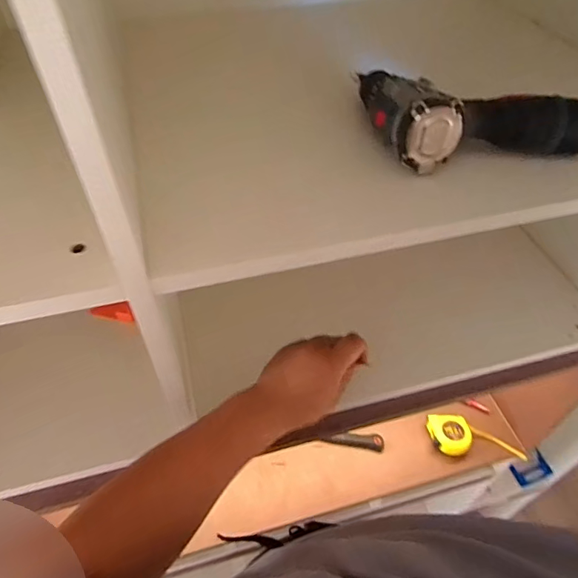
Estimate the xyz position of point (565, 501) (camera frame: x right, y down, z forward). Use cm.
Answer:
(101.3, 77.9, 168.5)

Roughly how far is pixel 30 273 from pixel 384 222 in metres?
0.53

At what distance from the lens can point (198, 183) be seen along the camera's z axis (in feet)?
2.53

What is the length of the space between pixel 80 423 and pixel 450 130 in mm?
598

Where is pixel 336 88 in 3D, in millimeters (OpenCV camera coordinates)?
(74, -308, 707)

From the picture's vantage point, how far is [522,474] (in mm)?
1297

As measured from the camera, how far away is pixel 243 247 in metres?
0.80

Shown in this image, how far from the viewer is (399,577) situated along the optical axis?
0.959 ft

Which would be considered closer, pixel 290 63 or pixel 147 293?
pixel 147 293

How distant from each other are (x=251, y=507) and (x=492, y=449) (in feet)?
1.60

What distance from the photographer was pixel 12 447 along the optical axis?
56.9 cm

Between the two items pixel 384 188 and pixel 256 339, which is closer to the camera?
pixel 384 188

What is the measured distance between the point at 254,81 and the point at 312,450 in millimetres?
686

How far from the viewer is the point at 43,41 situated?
0.713 feet

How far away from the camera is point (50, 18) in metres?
0.21

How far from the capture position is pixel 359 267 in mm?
761

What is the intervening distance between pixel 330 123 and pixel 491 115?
0.34 metres

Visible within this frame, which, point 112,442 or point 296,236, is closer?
point 112,442

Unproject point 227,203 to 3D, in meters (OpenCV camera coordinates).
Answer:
(-0.106, -0.146, 0.784)

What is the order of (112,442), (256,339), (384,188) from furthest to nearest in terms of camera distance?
(256,339), (384,188), (112,442)

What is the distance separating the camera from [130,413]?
70.2 centimetres

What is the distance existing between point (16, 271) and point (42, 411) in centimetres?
19.2

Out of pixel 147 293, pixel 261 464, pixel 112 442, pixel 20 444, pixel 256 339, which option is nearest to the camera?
pixel 147 293
